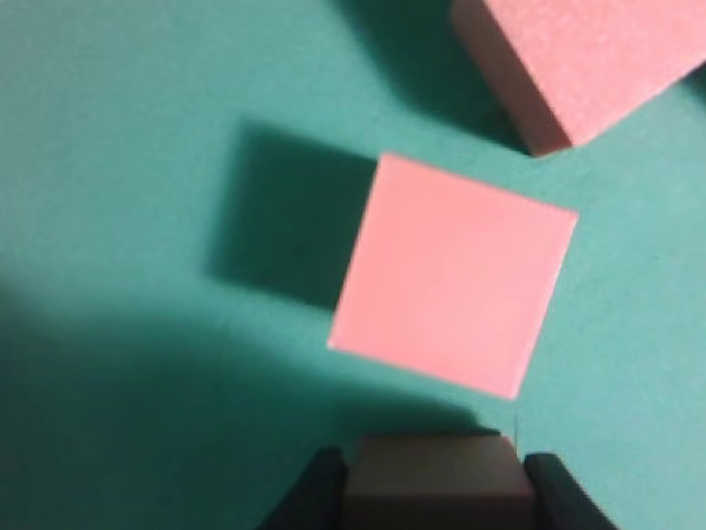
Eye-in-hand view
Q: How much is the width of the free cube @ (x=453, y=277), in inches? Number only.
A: 1.2
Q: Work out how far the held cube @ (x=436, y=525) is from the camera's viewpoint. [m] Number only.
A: 0.095
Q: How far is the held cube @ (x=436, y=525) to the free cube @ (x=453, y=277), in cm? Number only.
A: 3.6
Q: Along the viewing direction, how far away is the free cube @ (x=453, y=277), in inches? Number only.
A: 3.9
